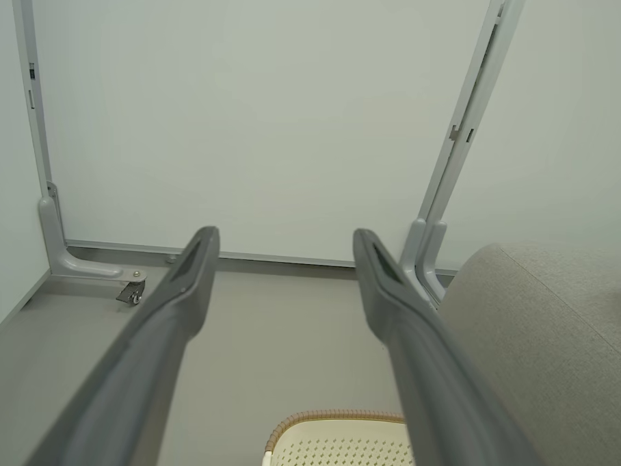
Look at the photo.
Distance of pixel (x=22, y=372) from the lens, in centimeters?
57.2
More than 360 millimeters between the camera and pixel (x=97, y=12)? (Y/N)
Y
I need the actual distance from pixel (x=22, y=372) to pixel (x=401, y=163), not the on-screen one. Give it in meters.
0.943
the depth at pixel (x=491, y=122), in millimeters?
871
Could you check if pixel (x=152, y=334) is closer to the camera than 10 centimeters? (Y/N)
Y
